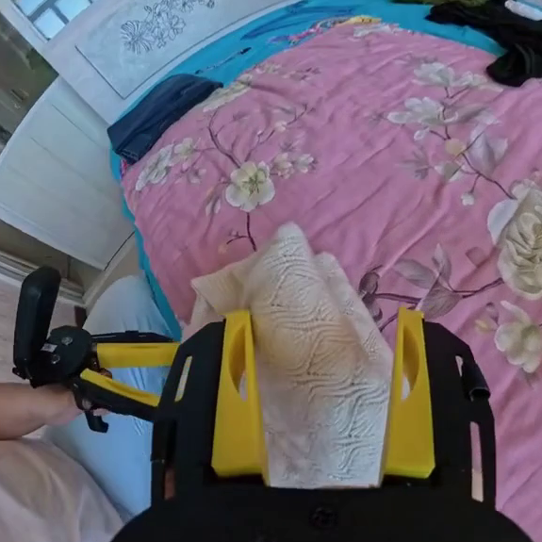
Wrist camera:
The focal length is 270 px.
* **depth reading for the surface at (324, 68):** 47.8 centimetres
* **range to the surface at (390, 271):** 25.7 centimetres
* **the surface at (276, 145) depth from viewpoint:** 40.5 centimetres
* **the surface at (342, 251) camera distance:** 28.8 centimetres
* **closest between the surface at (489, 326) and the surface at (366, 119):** the surface at (489, 326)
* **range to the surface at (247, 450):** 5.9 centimetres
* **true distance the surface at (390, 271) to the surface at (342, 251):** 5.9 centimetres
